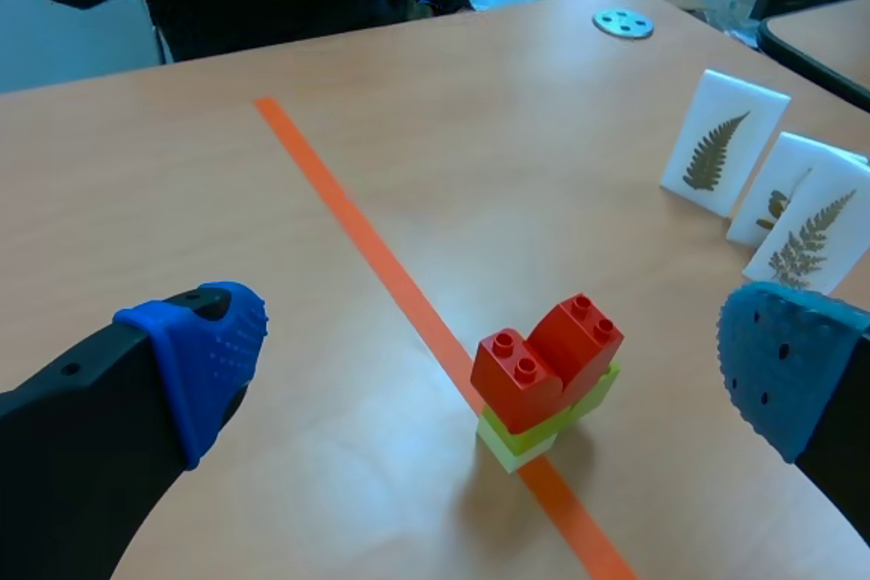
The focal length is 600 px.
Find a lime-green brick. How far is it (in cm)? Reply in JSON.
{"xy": [593, 399], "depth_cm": 32.1}
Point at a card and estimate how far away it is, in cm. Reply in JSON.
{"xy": [734, 114], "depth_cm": 45.2}
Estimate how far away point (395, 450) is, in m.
0.328
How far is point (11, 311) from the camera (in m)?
0.365
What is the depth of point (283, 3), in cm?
71.7
